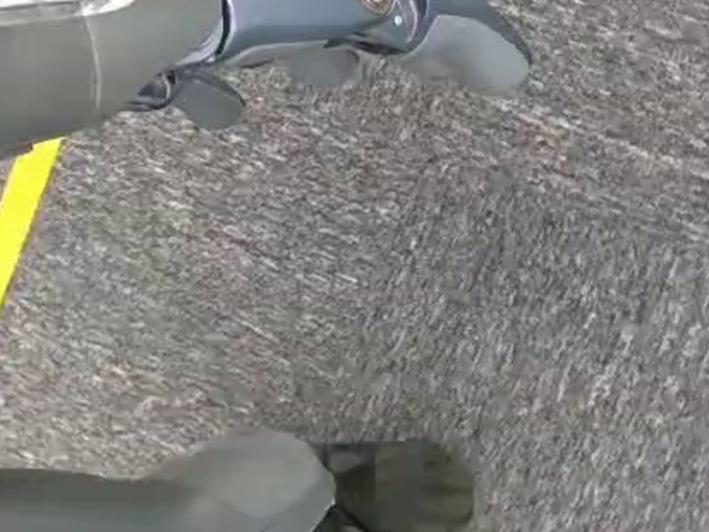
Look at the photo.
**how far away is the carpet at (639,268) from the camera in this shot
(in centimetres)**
62.1cm.

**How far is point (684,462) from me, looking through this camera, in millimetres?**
It's roughly 608mm from the lens.

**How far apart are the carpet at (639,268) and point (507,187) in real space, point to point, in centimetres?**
Straight line: 12.7cm.

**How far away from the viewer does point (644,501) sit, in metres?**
0.610m from the camera.

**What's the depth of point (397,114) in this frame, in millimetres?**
Roughly 654mm.

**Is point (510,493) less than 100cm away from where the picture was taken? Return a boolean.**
True

